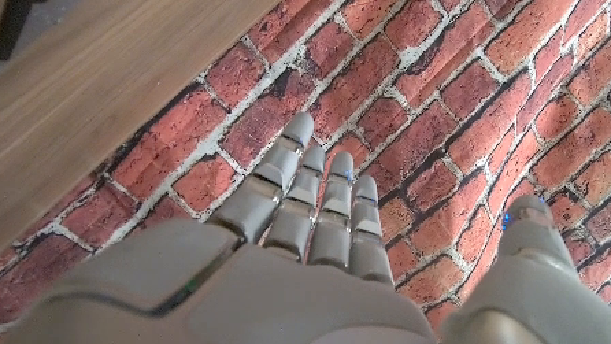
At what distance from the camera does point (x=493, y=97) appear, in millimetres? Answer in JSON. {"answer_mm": 481}
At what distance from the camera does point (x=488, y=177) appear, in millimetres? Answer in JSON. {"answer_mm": 512}
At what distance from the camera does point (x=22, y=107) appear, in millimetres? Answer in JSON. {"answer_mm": 272}
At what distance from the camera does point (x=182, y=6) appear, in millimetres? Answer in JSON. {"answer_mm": 316}
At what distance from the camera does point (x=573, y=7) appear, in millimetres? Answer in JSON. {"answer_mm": 481}
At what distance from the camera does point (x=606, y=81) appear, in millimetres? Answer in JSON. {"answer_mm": 539}
